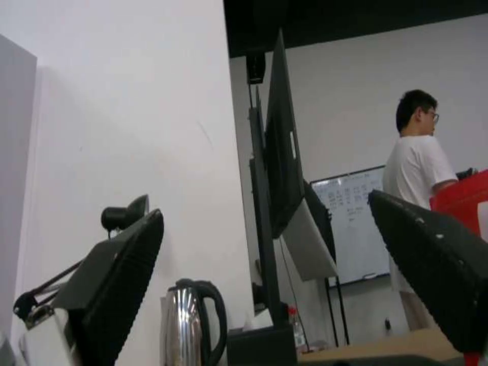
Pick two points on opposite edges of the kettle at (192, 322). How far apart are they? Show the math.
True span ≈ 21.6 cm
Endpoints: (161, 322), (226, 322)
Span in pixels = 226 − 161 = 65 px
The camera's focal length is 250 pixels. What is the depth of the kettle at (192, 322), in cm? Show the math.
Distance from the camera = focal length × true span ÷ span in pixels = 250 × 21.6 ÷ 65 = 83.1 cm
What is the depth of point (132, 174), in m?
1.04
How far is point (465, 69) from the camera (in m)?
3.14
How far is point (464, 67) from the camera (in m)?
3.15
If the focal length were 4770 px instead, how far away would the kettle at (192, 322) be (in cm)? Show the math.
Distance from the camera = focal length × true span ÷ span in pixels = 4770 × 21.6 ÷ 65 = 1585.1 cm
